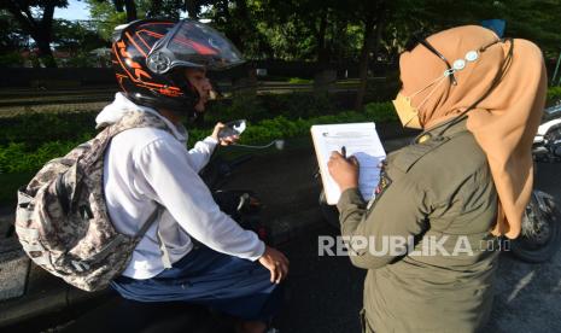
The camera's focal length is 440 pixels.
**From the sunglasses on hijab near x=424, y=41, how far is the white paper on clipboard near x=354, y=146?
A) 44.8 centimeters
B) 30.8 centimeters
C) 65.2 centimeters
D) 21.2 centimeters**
A

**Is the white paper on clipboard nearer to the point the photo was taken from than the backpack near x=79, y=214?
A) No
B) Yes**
A

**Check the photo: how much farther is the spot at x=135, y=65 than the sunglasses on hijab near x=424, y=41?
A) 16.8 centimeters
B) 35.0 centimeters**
A

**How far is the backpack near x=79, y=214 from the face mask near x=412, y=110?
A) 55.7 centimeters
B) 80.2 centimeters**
B

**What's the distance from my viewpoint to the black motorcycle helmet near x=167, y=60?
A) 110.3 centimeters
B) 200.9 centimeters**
A

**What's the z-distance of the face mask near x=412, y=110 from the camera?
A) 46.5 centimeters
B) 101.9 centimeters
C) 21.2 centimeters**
B

